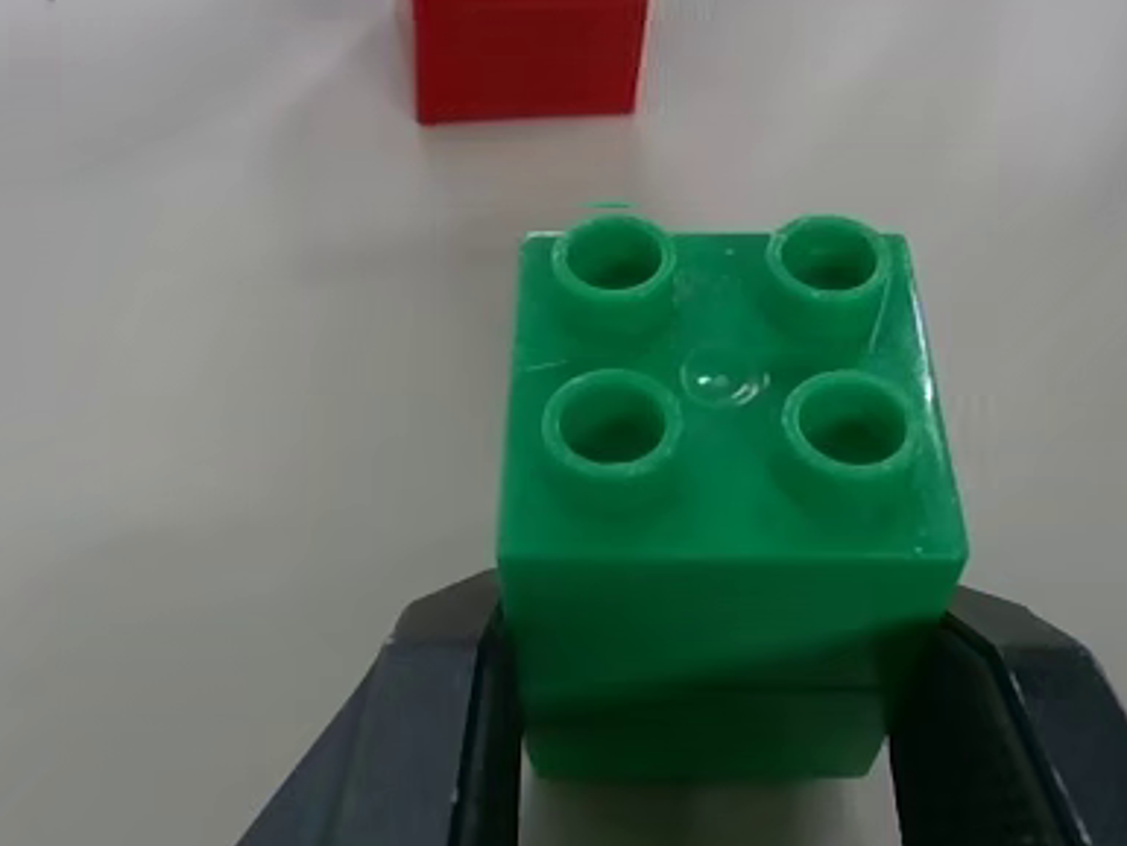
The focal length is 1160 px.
- Roughly how long would you say the green cube at column 730, row 507 is? Report lengths in metres. Just the number.
= 0.046
- Compute the depth of the green cube at column 730, row 507 in camera coordinates. Report lengths in metres. Just the number.
= 0.080
- How wide does the hand have to open to take the green cube at column 730, row 507? Report lengths in metres. Just the number.
= 0.032
